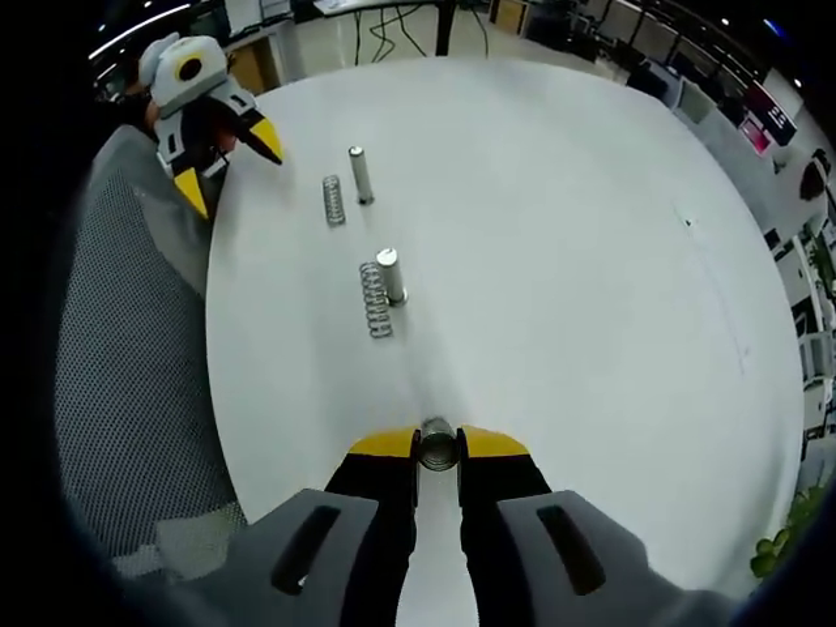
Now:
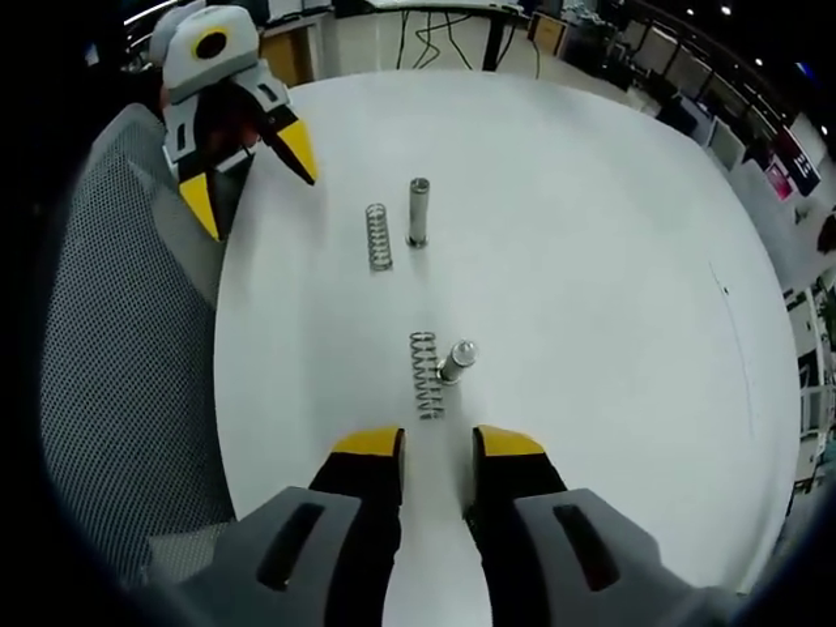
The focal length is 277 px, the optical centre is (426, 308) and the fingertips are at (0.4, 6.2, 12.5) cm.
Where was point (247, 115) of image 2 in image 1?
[223, 121]
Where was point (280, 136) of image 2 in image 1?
[252, 131]
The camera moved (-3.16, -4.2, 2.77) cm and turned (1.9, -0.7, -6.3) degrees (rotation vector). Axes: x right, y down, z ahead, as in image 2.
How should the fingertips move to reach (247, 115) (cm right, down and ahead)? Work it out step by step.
In image 1: (223, 121)
Lens distortion: too large to triangulate
Depth ≈ 14.2 cm
Right of the camera ≈ -14.1 cm
Down from the camera ≈ -15.2 cm
Offset = (right, down, depth) - fingertips = (-14.1, -15.2, 14.2) - (0.4, 6.2, 12.5) = (-14.5, -21.4, 1.7) cm
Between the fingers? no
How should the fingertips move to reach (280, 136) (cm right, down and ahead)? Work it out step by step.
In image 1: (252, 131)
Lens distortion: too large to triangulate
Depth ≈ 13.7 cm
Right of the camera ≈ -9.6 cm
Down from the camera ≈ -11.3 cm
Offset = (right, down, depth) - fingertips = (-9.6, -11.3, 13.7) - (0.4, 6.2, 12.5) = (-10.0, -17.5, 1.2) cm
Between the fingers? no
